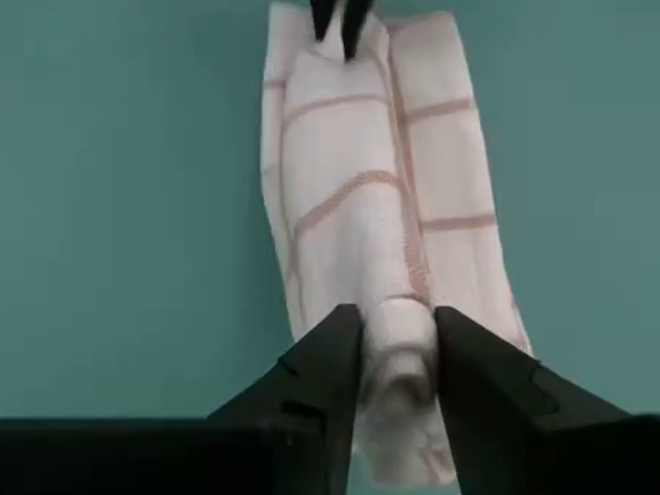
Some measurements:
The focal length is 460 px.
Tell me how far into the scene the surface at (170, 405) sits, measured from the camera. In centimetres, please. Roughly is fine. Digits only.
22
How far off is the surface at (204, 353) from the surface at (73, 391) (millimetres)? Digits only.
61
